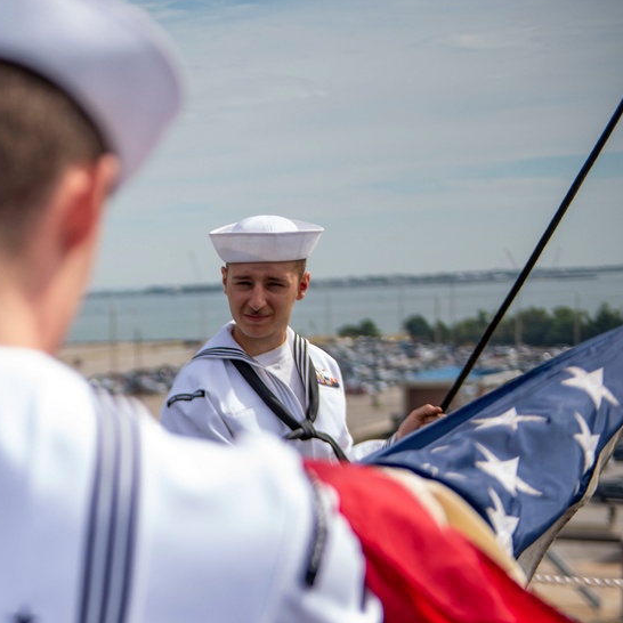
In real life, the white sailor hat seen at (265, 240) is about 0.24 meters long.
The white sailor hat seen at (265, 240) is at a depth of 3.52 meters.
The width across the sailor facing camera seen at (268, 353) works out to 0.53 meters.
